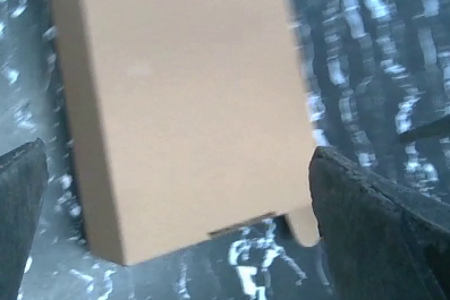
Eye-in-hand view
**I'd like the distance from the camera to the cardboard at (180, 58). Use mm. Tell me briefly.**
About 305 mm.

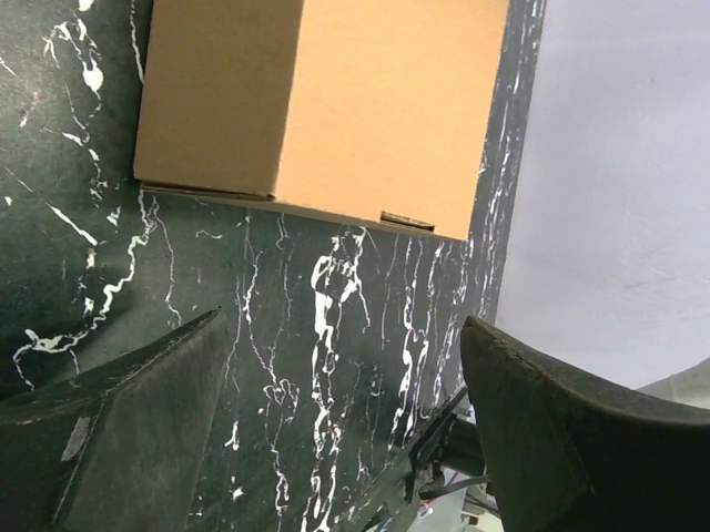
**I'd like the distance from the camera to the box at (331, 110). Use mm. Tell me briefly.**
About 126 mm.

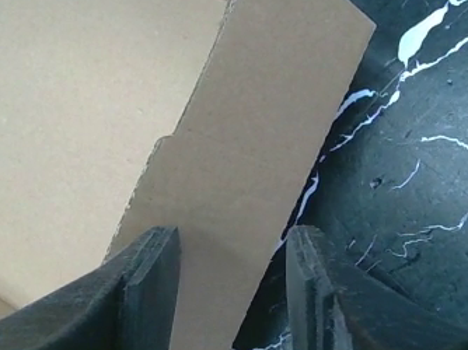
**I'd like the distance from the camera to the box at (69, 70). Use mm. Tell me briefly.**
About 276 mm.

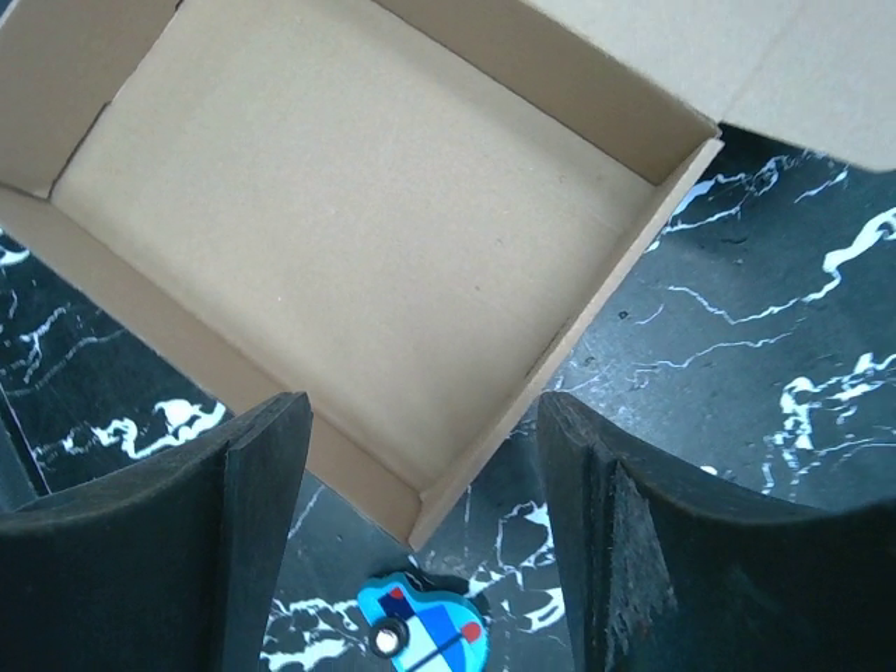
**I'd like the distance from the camera to the little blue toy car at (424, 630). Use mm. Tell me briefly.**
About 233 mm.

